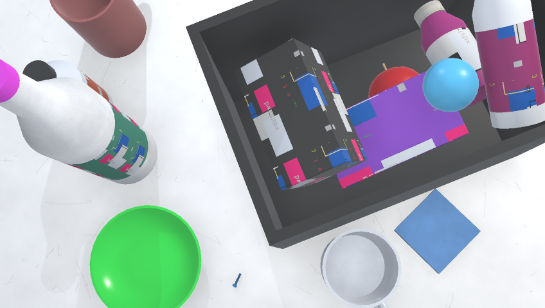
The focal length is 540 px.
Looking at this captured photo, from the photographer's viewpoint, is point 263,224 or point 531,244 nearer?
point 263,224

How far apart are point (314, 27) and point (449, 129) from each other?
0.169m

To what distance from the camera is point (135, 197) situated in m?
0.664

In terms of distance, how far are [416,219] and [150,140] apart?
32.9 cm

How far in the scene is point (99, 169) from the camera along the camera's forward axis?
21.94 inches

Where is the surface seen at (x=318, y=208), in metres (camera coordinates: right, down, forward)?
(0.055, 0.066, 0.643)

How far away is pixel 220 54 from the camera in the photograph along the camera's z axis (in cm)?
52.2

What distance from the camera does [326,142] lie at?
472 mm

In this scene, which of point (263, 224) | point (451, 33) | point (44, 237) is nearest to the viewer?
point (263, 224)

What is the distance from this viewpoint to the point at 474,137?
2.121 ft

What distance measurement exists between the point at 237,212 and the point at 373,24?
270 mm

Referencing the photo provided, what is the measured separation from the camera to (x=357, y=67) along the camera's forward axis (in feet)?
2.207

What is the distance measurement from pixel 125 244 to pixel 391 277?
314 mm

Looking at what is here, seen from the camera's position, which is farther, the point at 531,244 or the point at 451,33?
the point at 531,244

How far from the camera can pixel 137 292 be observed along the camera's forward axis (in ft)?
2.091

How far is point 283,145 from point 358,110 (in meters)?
0.105

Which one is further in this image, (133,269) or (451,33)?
(133,269)

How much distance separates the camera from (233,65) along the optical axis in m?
0.562

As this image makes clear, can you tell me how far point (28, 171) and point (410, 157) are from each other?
1.535 feet

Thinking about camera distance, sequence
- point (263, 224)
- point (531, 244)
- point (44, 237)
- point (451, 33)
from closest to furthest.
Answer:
point (263, 224)
point (451, 33)
point (531, 244)
point (44, 237)

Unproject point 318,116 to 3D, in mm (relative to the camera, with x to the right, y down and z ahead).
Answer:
(41, -33, 475)

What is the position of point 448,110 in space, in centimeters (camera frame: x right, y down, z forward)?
(16.1, -4.0, 49.2)

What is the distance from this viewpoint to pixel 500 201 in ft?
2.079
